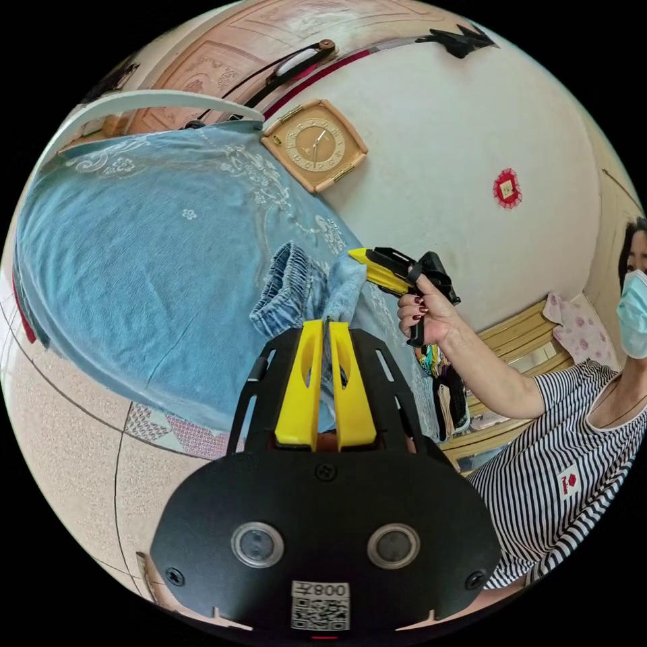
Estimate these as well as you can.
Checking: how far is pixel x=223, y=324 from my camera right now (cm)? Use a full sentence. Pixel x=223, y=324 has a depth from the camera of 20.8 cm.
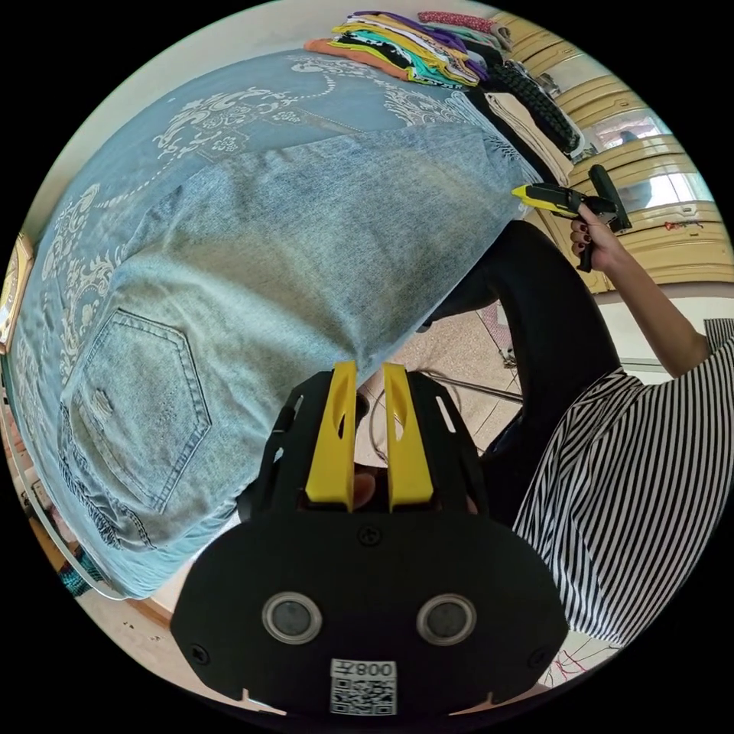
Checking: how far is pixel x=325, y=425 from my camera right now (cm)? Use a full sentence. Pixel x=325, y=425 has a depth from the camera of 8.4 cm.
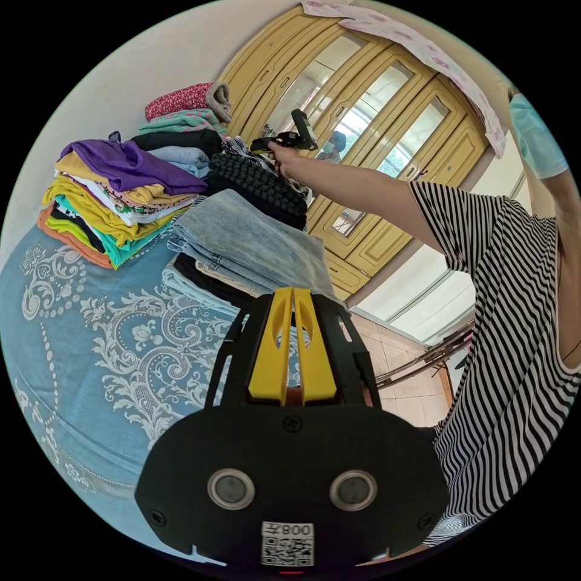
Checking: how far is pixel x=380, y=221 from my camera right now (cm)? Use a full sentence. Pixel x=380, y=221 has a depth from the camera of 112.7 cm.
